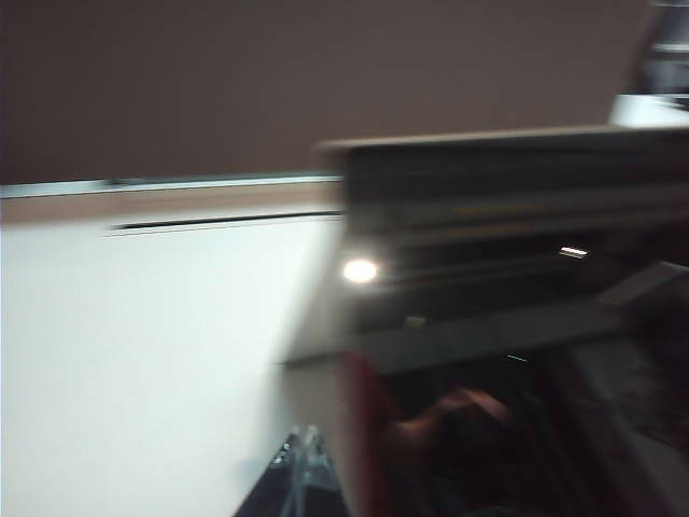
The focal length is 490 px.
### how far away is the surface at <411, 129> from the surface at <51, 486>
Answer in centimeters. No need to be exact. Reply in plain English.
The direct distance between the surface at <51, 486> and the surface at <411, 129> works out to 65 centimeters.

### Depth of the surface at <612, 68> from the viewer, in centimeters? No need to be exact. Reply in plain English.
The surface at <612, 68> lies at roughly 79 centimeters from the camera.

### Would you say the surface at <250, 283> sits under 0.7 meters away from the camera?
yes

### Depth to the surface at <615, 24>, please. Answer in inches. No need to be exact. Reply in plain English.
The z-distance from the camera to the surface at <615, 24> is 29 inches.

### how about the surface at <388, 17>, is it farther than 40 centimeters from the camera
yes

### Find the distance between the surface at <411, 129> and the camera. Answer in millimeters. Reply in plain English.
From the viewpoint of this photo, the surface at <411, 129> is 769 millimeters away.

